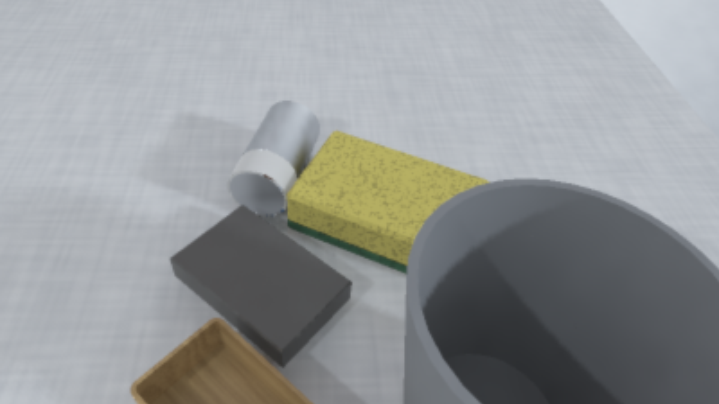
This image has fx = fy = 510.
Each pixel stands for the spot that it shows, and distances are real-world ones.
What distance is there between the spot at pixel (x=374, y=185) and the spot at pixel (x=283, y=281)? About 6.8cm.
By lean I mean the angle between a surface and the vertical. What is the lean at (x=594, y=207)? About 10 degrees.
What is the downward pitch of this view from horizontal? About 47 degrees.
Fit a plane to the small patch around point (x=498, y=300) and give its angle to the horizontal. About 81 degrees.
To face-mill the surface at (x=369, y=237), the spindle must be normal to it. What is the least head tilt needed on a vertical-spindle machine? About 90 degrees.
